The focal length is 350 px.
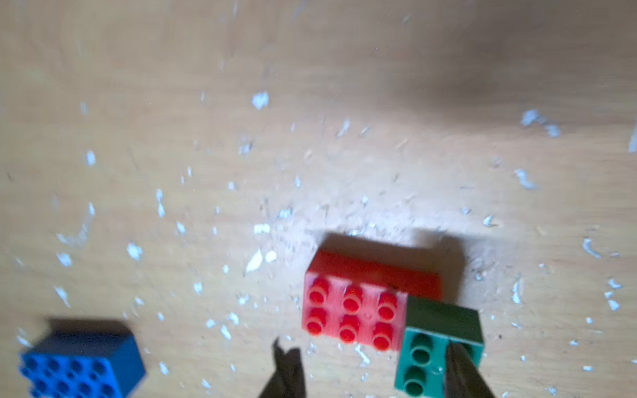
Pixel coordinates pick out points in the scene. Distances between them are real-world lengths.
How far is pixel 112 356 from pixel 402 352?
177 millimetres

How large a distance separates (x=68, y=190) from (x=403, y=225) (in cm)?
18.3

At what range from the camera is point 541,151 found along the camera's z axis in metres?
0.133

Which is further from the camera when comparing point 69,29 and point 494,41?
point 69,29

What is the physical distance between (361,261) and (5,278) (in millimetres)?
232

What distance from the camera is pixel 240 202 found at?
184 millimetres

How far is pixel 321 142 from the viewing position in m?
0.160

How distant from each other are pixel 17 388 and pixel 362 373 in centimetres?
26.0

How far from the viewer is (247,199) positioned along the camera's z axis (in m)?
0.182

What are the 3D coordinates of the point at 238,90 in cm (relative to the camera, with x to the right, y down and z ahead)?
(-3.5, -4.7, 16.3)

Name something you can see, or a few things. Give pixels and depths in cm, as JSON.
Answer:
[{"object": "red brick", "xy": [363, 310], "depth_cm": 16.1}]

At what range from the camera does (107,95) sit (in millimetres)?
183

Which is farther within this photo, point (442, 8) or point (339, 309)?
point (339, 309)

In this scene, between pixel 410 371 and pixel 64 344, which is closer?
pixel 410 371

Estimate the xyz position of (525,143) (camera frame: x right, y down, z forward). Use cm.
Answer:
(8.7, -2.1, 13.4)

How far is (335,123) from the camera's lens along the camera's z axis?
0.508 ft

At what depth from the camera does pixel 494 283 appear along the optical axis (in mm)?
161

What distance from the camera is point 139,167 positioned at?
0.636ft
